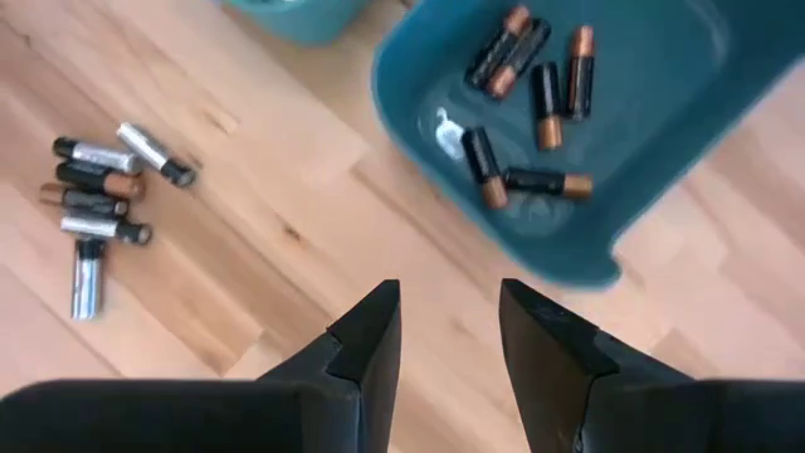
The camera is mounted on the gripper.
Break down the path from the hand to the black-and-copper battery at 476,144 into its three gripper-frame parts.
Answer: 29 millimeters right / 20 millimeters up / 146 millimeters forward
Tell me the sideways offset of the copper-topped black battery at 582,44 relative to the end effector.
Answer: 89 millimeters right
Estimate the camera's range to the copper-topped black battery at 582,44.
Answer: roughly 232 millimeters
How far left or right of the fingertips is the AA battery at 144,145?
Answer: 171 millimeters left
Camera-to-AA battery at 144,145 range?
Answer: roughly 243 millimeters
